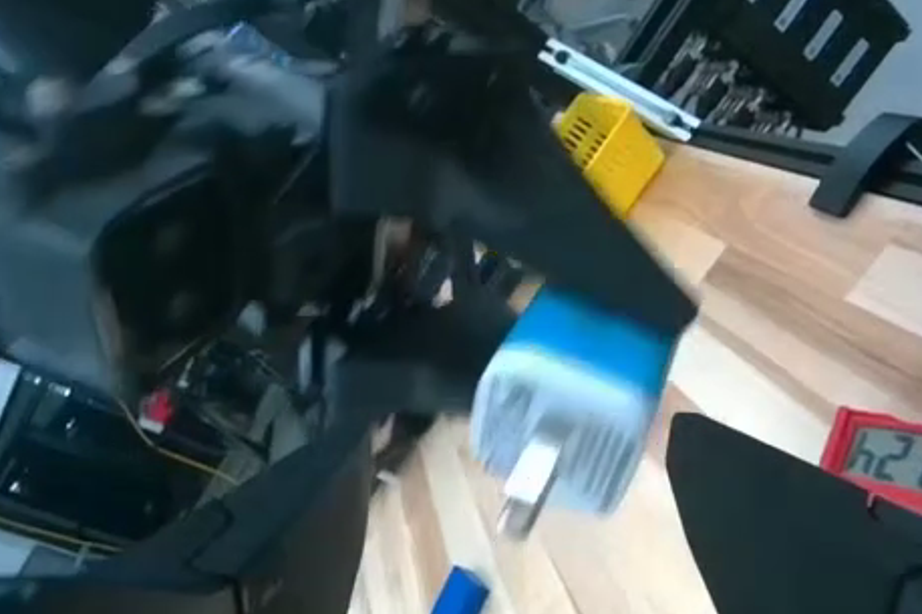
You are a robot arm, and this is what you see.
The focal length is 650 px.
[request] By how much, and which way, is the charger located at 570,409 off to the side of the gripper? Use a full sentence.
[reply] In the left-right direction, the charger located at 570,409 is displaced from the claw by 0.009 meters to the right.
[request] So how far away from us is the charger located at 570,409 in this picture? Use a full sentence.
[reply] The charger located at 570,409 has a depth from the camera of 0.121 meters.
